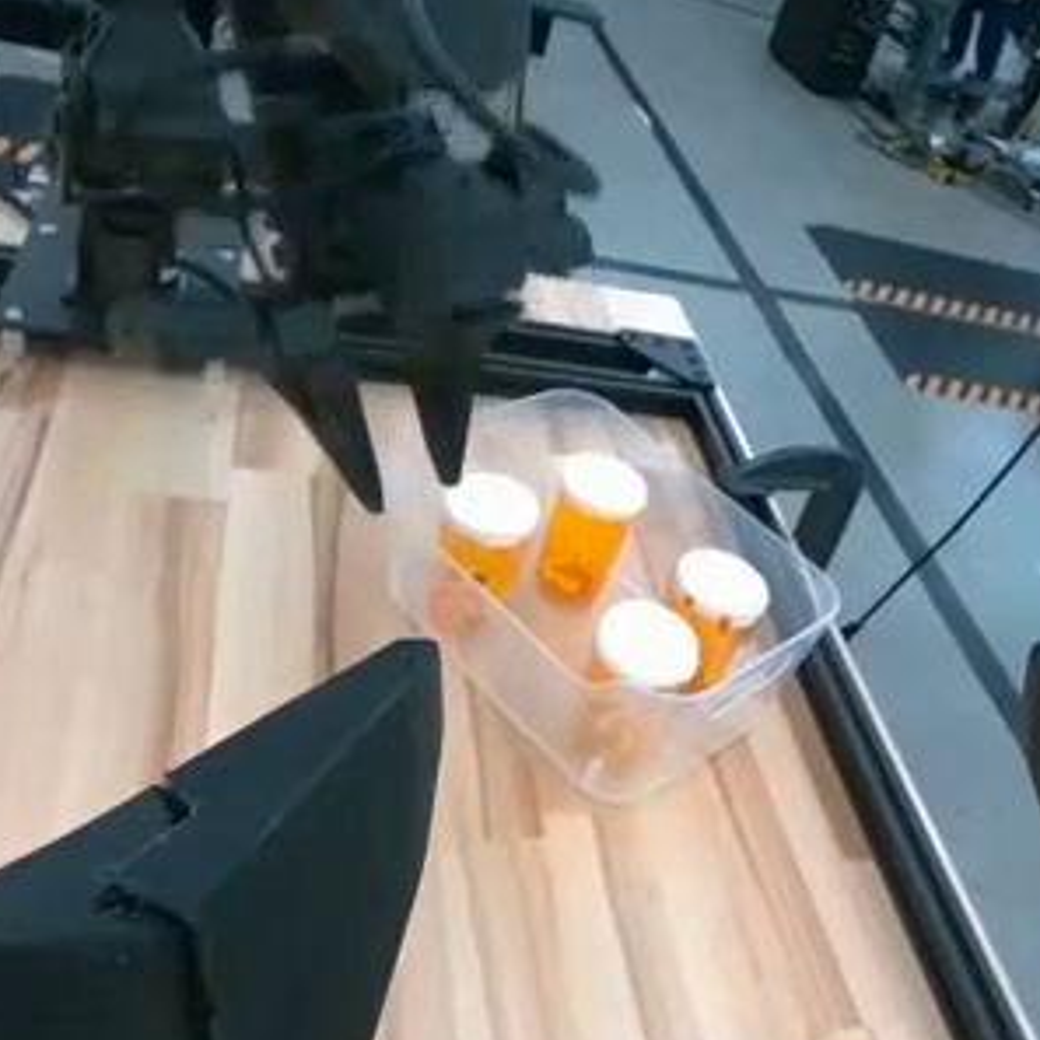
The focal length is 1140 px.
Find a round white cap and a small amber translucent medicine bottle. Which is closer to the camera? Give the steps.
Round white cap: at (642, 639), depth ≈ 49.3 cm
Small amber translucent medicine bottle: at (597, 484), depth ≈ 57.3 cm
Depths: 49.3 < 57.3
Closer: round white cap
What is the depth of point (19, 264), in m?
0.659
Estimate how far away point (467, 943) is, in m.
0.433
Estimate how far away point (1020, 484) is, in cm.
264.8
